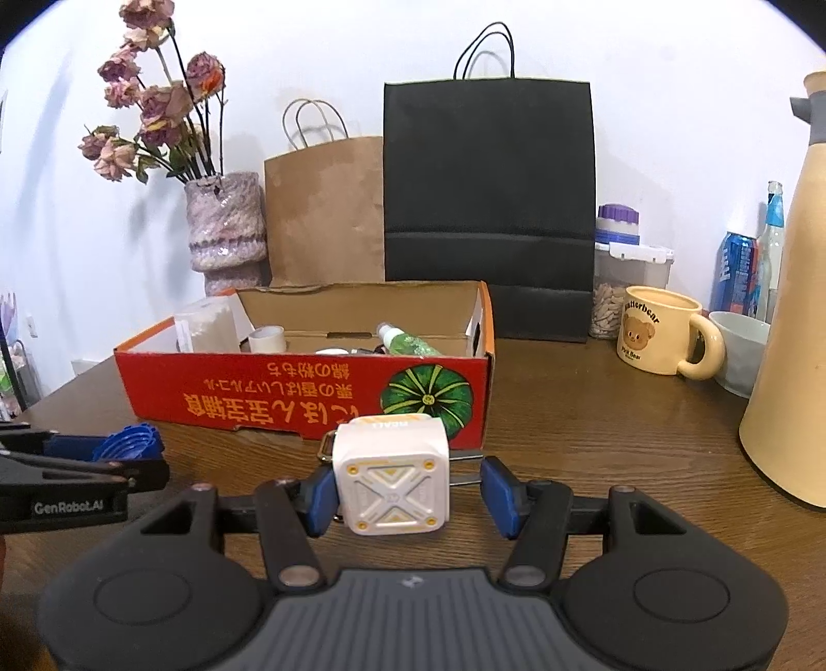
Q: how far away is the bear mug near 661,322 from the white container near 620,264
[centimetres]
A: 10 cm
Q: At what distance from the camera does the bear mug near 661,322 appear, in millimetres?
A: 333 mm
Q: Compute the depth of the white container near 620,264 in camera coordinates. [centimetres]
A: 40 cm
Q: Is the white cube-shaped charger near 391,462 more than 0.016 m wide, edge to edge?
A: Yes
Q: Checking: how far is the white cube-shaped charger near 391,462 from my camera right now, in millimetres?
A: 123 mm
